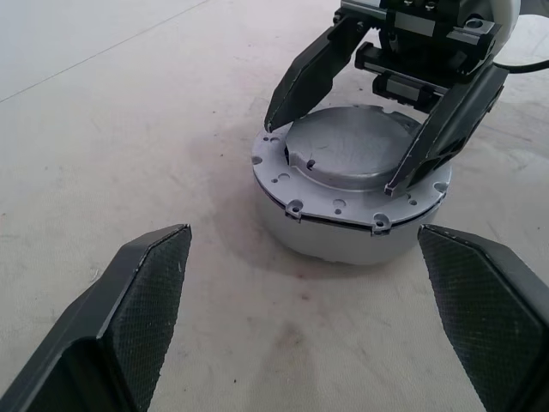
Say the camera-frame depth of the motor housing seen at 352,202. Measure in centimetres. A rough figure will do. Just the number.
14
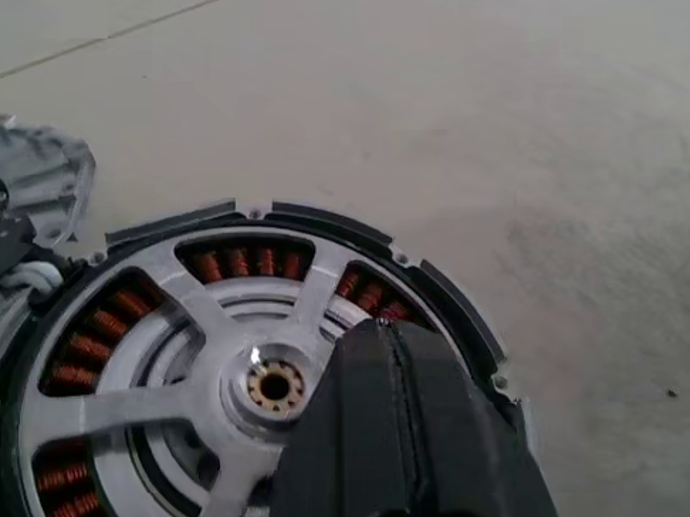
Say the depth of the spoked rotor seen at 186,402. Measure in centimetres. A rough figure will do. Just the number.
10
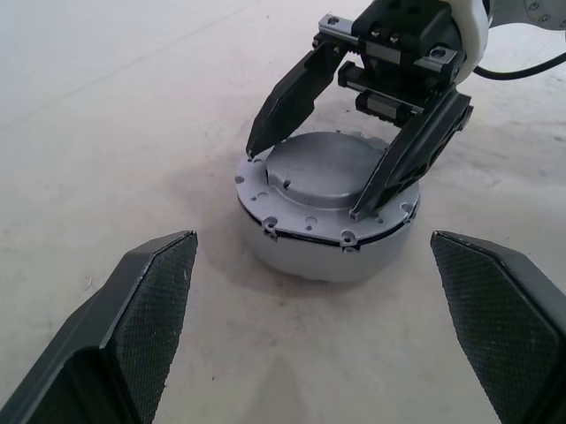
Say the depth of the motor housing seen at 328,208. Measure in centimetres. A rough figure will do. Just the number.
16
